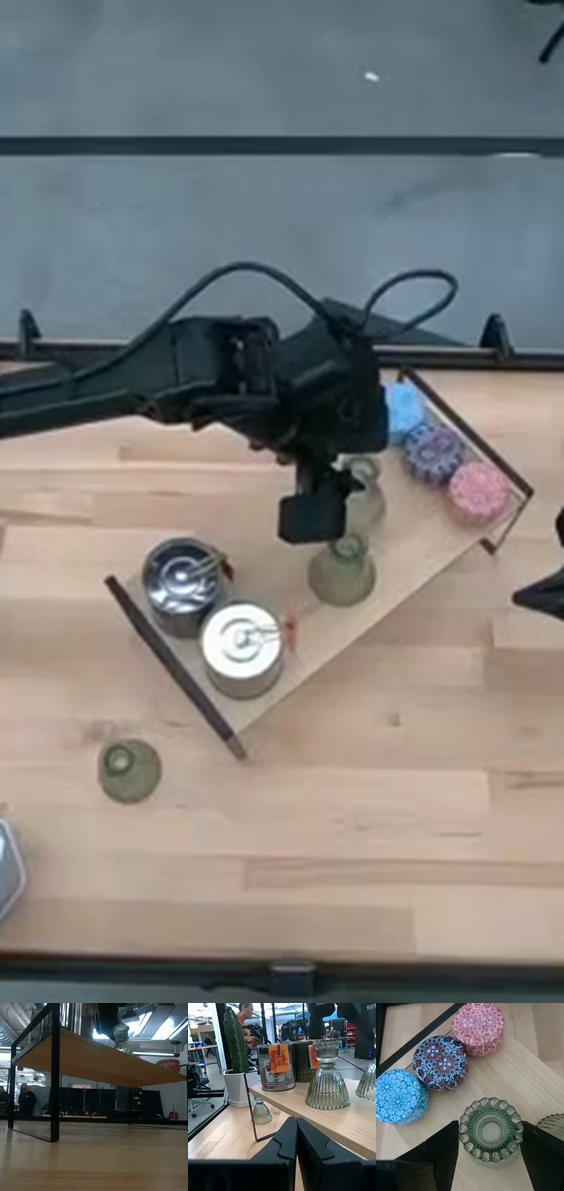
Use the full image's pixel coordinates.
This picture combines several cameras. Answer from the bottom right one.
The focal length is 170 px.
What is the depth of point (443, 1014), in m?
0.211
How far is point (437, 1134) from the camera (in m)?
0.082
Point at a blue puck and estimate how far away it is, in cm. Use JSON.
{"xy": [398, 1096], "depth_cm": 18.4}
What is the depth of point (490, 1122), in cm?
10.3
